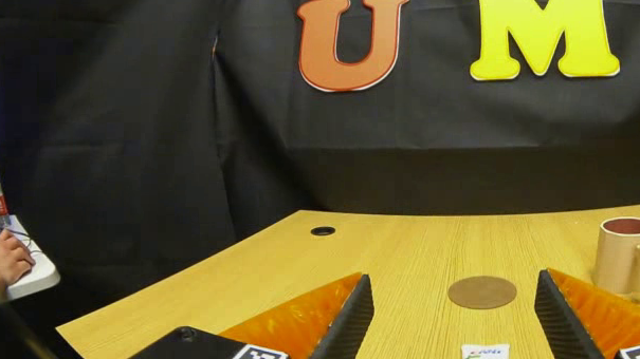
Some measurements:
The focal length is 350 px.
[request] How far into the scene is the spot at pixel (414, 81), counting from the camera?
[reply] 681 mm
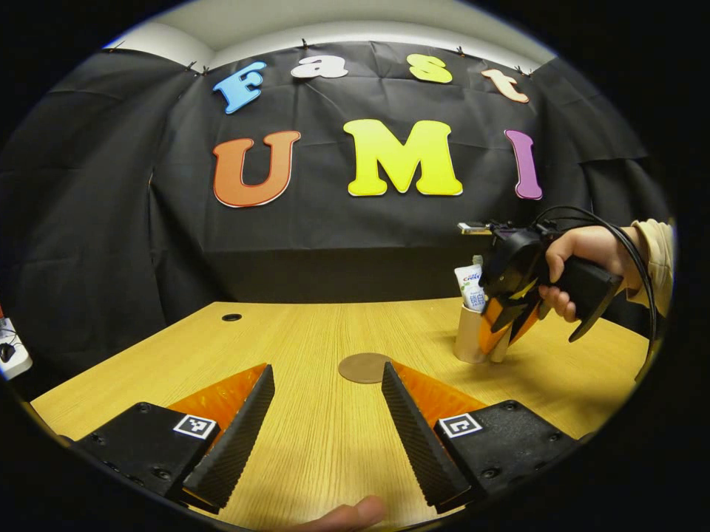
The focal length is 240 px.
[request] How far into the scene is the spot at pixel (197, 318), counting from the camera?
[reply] 487 mm
